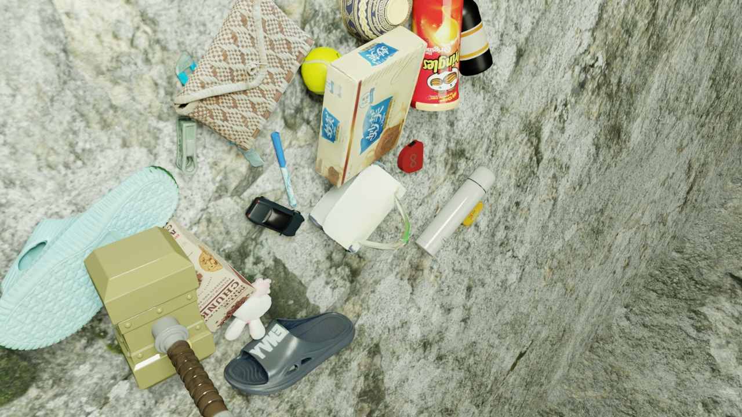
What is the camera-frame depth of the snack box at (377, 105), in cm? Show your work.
Edges: (383, 34), (339, 186)
Actual span parallel to the image plane ≈ 23.6 cm
Apparent span = √((383 − 339)² + (186 − 34)²) = 158 px
Focal length ≈ 530 px
Depth = focal length × actual span / apparent span = 530 × 23.6 / 158 = 79.2 cm
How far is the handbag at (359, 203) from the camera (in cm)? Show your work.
Edges: (309, 216), (407, 217)
Actual span parallel to the image plane ≈ 16.1 cm
Apparent span = √((407 − 309)² + (217 − 216)²) = 98 px
Depth = focal length × actual span / apparent span = 530 × 16.1 / 98 = 87.1 cm
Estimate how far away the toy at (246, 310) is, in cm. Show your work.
Edges: (266, 278), (253, 339)
Actual span parallel to the image plane ≈ 10.6 cm
Apparent span = √((266 − 253)² + (339 − 278)²) = 62 px
Depth = focal length × actual span / apparent span = 530 × 10.6 / 62 = 90.6 cm
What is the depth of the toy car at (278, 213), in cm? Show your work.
Edges: (249, 205), (299, 226)
Actual span parallel to the image plane ≈ 8.7 cm
Apparent span = √((299 − 249)² + (226 − 205)²) = 54 px
Depth = focal length × actual span / apparent span = 530 × 8.7 / 54 = 85.4 cm
